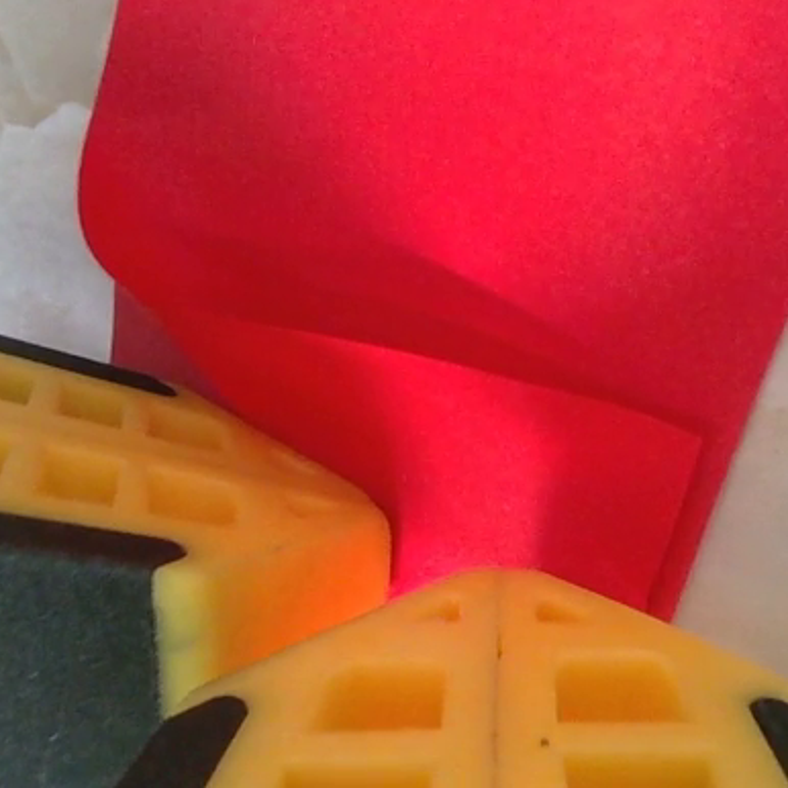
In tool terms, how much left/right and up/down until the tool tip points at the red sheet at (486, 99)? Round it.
0 cm left and 5 cm up
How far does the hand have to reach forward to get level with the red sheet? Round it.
about 2 cm
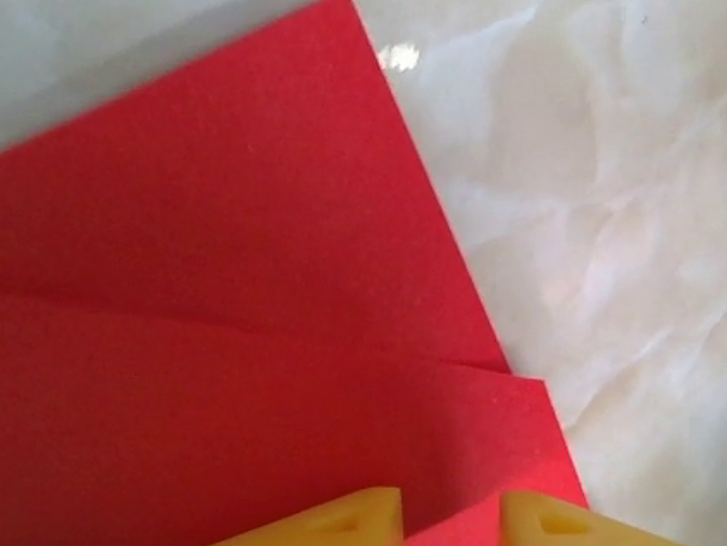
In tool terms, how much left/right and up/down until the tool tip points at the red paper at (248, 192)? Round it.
2 cm left and 5 cm up
